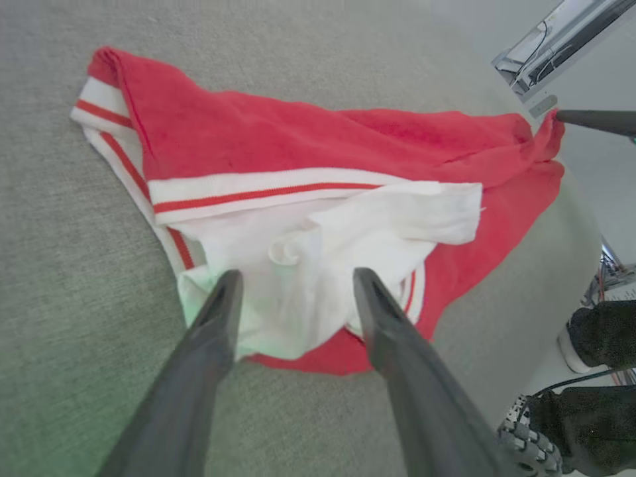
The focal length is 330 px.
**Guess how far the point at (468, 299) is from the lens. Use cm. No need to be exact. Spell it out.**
twenty-four centimetres

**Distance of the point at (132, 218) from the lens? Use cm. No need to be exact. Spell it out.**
twelve centimetres

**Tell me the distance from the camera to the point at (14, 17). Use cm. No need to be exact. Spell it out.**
thirteen centimetres

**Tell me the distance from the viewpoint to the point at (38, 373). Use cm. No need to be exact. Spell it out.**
nine centimetres

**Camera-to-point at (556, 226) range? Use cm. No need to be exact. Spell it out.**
thirty-six centimetres

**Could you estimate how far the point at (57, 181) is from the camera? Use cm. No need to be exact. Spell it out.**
eleven centimetres

